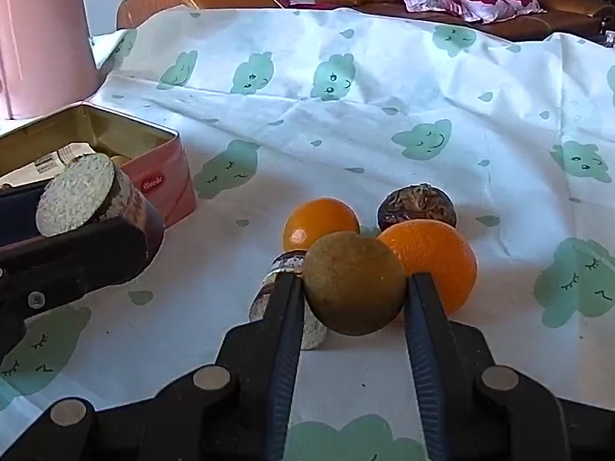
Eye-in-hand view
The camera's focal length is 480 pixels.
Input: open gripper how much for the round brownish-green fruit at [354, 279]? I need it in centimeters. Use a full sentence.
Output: From the image, the width of the round brownish-green fruit at [354, 279] is estimated at 2.6 cm.
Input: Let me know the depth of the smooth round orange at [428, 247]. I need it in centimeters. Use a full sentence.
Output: The camera depth at the smooth round orange at [428, 247] is 18.6 cm.
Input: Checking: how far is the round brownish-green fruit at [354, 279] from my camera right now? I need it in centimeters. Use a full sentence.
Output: The distance from the camera to the round brownish-green fruit at [354, 279] is 10.9 cm.
